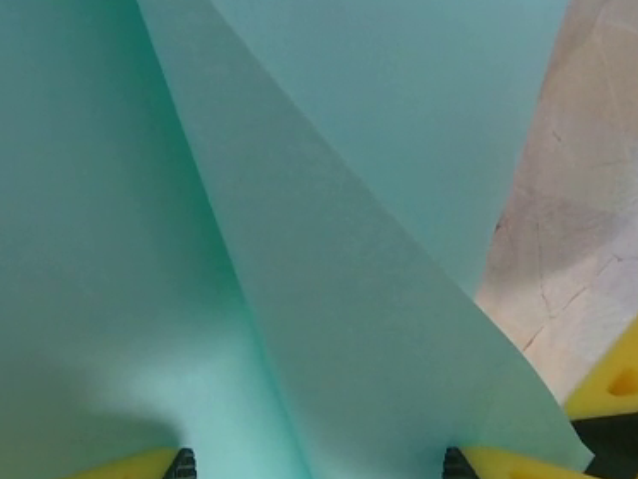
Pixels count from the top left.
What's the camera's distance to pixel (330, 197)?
7.6 centimetres or so.
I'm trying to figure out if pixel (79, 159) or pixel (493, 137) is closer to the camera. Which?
The nearer one is pixel (79, 159).
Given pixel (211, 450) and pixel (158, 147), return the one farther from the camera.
Pixel (211, 450), I'd say.
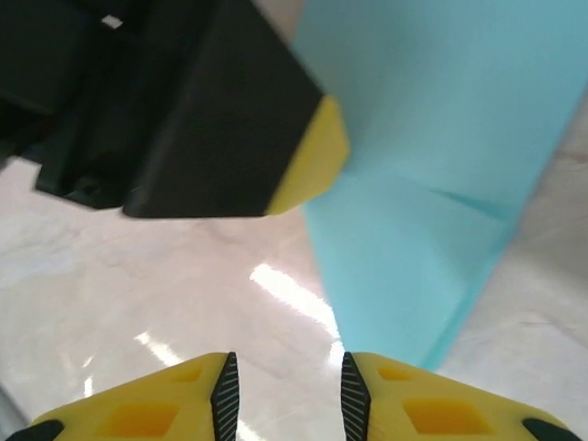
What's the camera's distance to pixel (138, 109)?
10.0 centimetres or so.
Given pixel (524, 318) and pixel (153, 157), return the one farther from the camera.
Pixel (524, 318), I'd say.
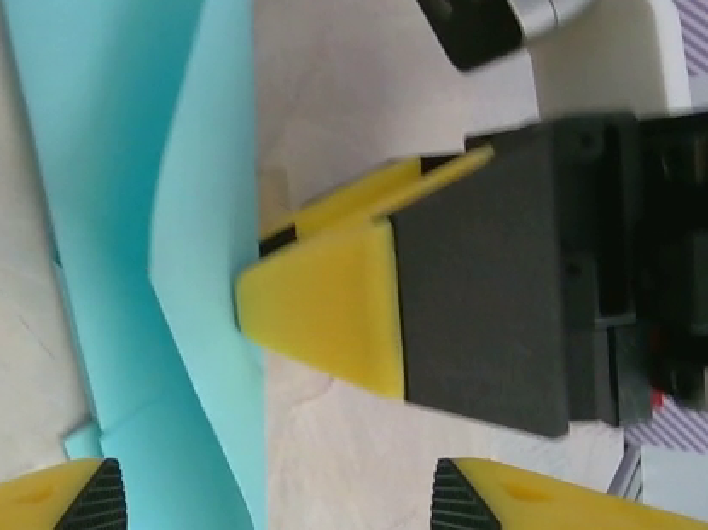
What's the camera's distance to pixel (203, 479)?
15.7 centimetres or so.
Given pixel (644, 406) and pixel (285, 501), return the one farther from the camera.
Pixel (285, 501), I'd say.
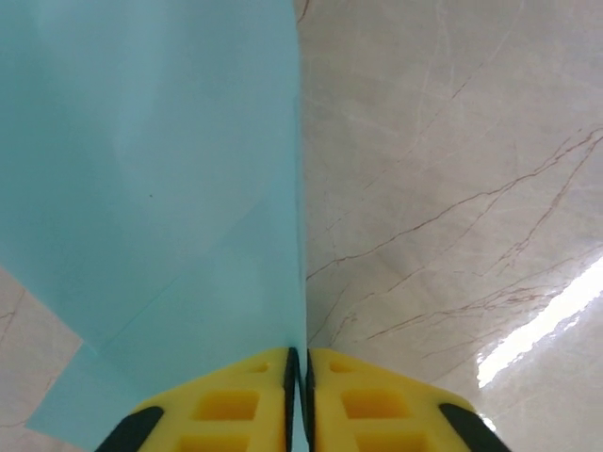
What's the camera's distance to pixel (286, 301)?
11.1 centimetres or so.
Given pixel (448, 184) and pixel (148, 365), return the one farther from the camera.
Pixel (148, 365), I'd say.
